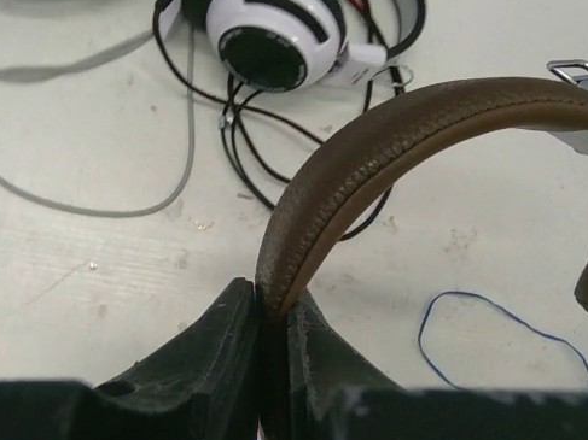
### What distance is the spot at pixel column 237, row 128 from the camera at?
42.1 cm

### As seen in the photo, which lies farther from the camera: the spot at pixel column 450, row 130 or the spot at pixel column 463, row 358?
the spot at pixel column 463, row 358

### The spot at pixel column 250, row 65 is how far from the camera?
37.9 cm

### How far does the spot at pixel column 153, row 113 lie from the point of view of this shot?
40.4 cm

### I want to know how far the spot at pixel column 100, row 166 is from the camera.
38.6 cm

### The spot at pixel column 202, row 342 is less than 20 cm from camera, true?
yep

